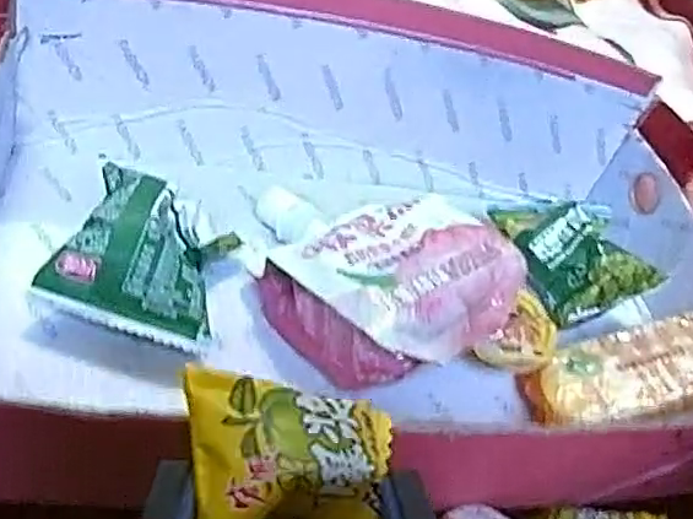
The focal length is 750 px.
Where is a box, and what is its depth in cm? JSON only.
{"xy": [227, 85], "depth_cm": 29.1}
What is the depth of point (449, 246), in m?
0.239
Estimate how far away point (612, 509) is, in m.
0.234
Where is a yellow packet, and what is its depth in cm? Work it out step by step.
Position in the image: (302, 461)
Opposite edges: (193, 465), (377, 486)
Span in the image = √((377 − 193)² + (486 − 465)²) = 185 px
Physical span ≈ 2.9 cm
Distance from the camera = focal length × physical span / span in the image = 750 × 2.9 / 185 = 11.8 cm
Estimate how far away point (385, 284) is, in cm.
22.3
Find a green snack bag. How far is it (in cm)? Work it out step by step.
Position in the image: (131, 268)
Opposite edges: (112, 328), (167, 184)
Span in the image = √((167 − 112)² + (328 − 184)²) = 154 px
Physical span ≈ 5.0 cm
Distance from the camera = focal length × physical span / span in the image = 750 × 5.0 / 154 = 24.4 cm
